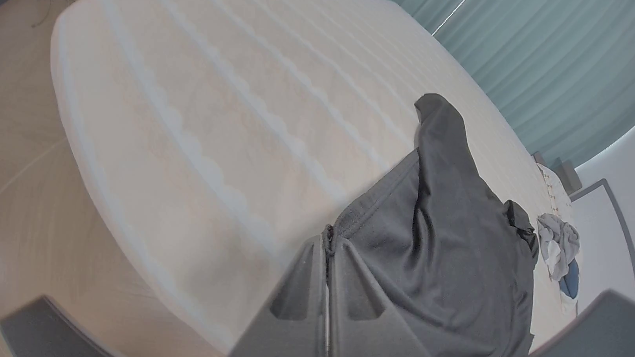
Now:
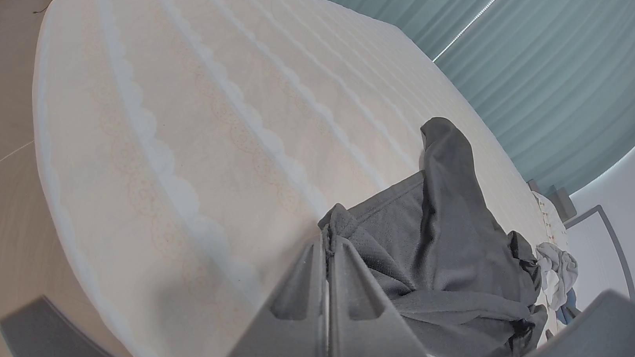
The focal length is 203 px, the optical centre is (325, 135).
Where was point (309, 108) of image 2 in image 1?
[307, 93]
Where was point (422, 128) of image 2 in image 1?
[416, 104]
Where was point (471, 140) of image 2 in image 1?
[465, 113]
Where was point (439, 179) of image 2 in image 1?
[432, 152]
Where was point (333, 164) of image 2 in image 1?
[329, 139]
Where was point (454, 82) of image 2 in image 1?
[455, 55]
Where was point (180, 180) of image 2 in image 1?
[207, 159]
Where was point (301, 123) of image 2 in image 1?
[301, 107]
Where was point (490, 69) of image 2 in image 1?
[491, 41]
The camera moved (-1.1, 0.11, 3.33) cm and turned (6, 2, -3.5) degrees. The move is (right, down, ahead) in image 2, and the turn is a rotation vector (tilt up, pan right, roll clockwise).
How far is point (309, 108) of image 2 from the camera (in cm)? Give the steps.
In image 1: (307, 93)
Lens distortion: small
With the camera's turn undone = (307, 93) rotated by (-6, -2, 3.5) degrees = (302, 113)
Parallax in x = 302 - 309 = -7 px, too small to triangulate
Depth ≈ 20.8 cm
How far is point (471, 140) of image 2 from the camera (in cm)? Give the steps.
In image 1: (465, 113)
Lens distortion: too large to triangulate
Depth ≈ 54.8 cm
